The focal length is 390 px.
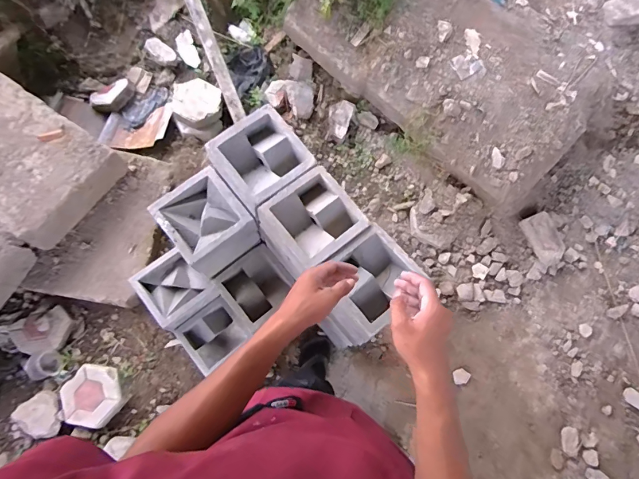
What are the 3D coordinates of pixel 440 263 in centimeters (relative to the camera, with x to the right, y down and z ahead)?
(50.8, 10.0, 162.9)

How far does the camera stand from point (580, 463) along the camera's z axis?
4.626 feet

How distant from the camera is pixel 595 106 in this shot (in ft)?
5.00

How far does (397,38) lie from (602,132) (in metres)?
0.96

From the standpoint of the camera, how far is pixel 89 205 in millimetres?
1449

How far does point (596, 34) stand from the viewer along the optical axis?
5.263 ft

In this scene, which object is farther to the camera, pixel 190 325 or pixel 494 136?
pixel 494 136

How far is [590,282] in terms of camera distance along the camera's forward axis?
1.59 m

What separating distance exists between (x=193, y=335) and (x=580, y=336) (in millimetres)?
1489

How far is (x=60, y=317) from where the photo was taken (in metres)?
1.46

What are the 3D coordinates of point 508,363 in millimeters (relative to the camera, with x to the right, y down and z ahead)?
(746, 490, 1537)

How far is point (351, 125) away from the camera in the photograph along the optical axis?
172.6 cm

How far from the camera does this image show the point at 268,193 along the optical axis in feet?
3.09

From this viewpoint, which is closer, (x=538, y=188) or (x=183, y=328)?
(x=183, y=328)

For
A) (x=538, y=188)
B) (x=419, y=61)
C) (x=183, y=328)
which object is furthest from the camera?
(x=538, y=188)

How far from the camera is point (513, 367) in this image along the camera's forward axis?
1.53 meters

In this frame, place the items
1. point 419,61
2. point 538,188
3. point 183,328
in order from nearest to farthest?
point 183,328, point 419,61, point 538,188

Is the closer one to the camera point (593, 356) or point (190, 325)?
point (190, 325)

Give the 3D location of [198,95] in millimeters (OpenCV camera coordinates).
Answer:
(-519, -617, 1672)

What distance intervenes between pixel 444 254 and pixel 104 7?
1.84m

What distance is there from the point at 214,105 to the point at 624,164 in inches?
69.00

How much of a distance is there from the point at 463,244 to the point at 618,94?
86.2cm

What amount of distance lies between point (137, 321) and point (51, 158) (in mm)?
654
